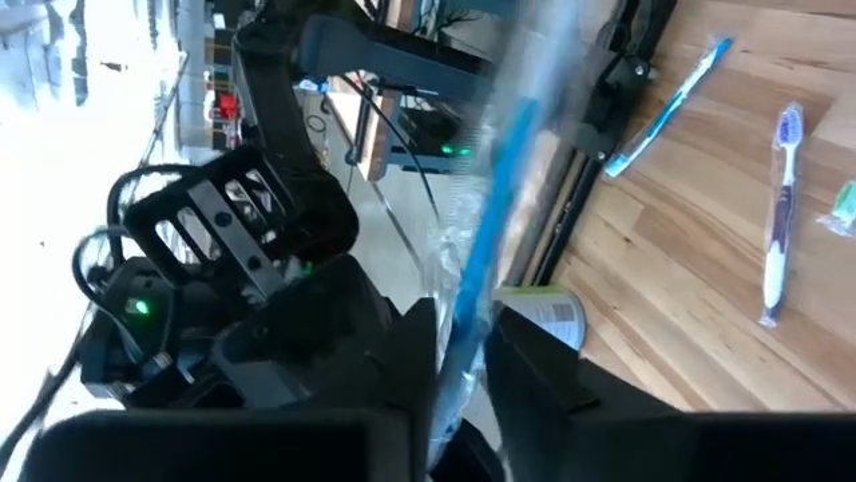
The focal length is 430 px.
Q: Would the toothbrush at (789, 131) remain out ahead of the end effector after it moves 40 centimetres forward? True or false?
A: false
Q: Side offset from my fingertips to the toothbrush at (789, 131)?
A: 30.6 centimetres to the right or so.
